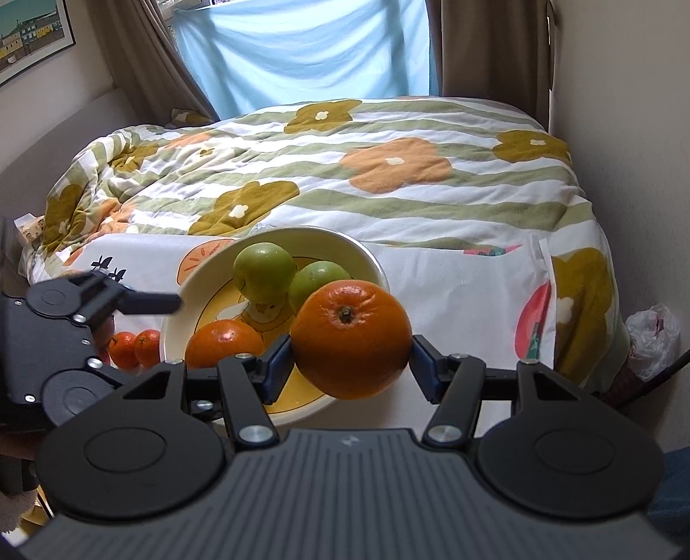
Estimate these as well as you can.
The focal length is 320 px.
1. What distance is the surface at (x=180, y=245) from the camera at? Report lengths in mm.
Approximately 398 mm.
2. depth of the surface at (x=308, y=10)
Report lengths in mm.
1148 mm or so.
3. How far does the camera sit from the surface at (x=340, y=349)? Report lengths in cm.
It's 11.8 cm away.
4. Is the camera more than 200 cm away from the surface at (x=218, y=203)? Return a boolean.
False
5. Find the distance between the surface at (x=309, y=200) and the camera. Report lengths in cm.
72.9 cm or so.
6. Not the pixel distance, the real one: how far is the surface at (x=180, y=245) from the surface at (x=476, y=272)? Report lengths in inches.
Roughly 14.5 in in a straight line.
